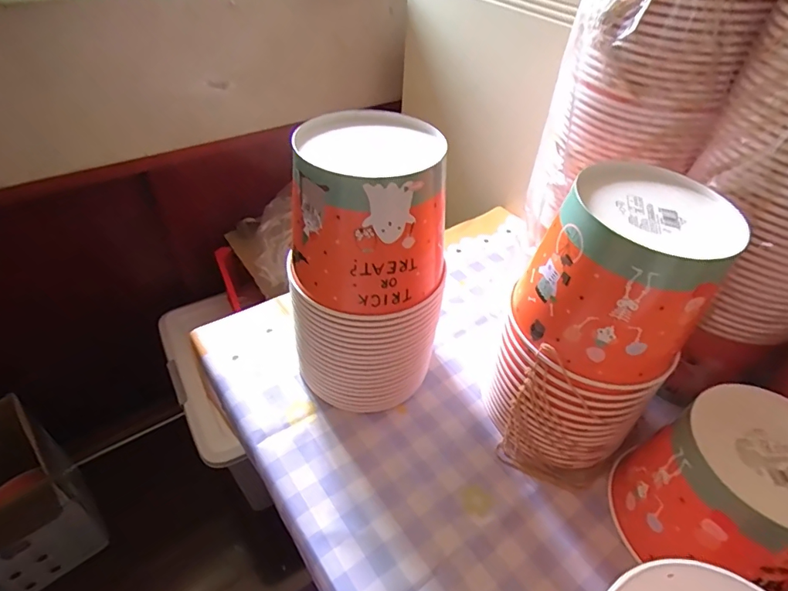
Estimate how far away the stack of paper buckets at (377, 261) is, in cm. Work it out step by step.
Edges: (369, 110), (363, 412)
True size ≈ 31.6 cm
Size in pixels = √((369 − 363)² + (412 − 110)²) = 302 px
Focal length ≈ 470 px
Distance = focal length × true size ÷ size in pixels = 470 × 31.6 ÷ 302 = 49.2 cm
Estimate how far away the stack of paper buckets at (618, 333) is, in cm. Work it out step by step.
Edges: (681, 173), (511, 463)
True size ≈ 32.5 cm
Size in pixels = √((681 − 511)² + (463 − 173)²) = 336 px
Distance = focal length × true size ÷ size in pixels = 470 × 32.5 ÷ 336 = 45.5 cm
